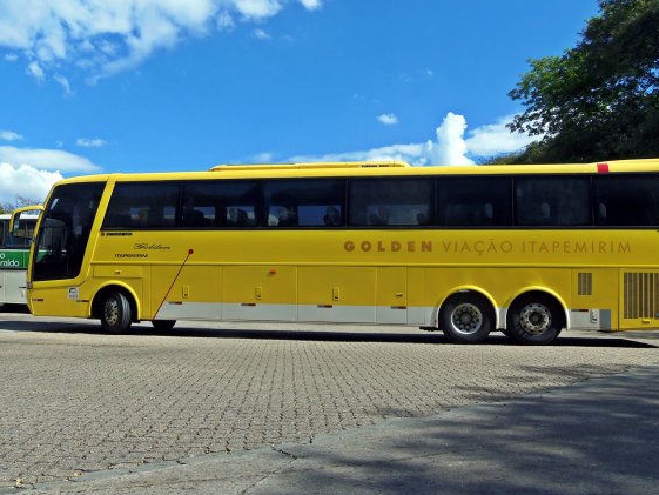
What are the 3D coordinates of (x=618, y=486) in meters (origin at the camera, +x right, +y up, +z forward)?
(1.92, -1.58, 4.08)

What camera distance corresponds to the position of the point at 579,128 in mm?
25602

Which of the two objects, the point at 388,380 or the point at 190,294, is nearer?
the point at 388,380

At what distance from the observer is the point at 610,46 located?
885 inches

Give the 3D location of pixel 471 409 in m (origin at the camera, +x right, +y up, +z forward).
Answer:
(1.47, -1.68, 6.39)

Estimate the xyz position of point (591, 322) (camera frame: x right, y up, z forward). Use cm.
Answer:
(541, -155, 1276)

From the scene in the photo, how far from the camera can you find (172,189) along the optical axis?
14664mm

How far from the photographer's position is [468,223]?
13.3 metres

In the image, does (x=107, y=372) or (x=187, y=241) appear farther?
(x=187, y=241)

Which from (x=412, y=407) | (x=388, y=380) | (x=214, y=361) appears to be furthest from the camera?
(x=214, y=361)

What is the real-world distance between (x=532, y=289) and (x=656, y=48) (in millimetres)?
13120

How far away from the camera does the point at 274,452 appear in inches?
193

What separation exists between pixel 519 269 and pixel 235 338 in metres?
6.79

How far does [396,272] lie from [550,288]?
3.22 meters

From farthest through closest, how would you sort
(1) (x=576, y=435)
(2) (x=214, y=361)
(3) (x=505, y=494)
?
(2) (x=214, y=361) > (1) (x=576, y=435) > (3) (x=505, y=494)

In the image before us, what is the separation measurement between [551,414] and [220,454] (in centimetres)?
334

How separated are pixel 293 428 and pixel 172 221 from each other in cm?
987

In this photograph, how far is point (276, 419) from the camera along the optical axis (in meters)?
6.02

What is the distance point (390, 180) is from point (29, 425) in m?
9.45

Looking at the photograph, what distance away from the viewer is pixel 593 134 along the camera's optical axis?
968 inches

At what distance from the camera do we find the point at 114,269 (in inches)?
587

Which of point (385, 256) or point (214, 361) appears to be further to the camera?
point (385, 256)

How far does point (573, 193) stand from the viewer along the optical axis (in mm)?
12882
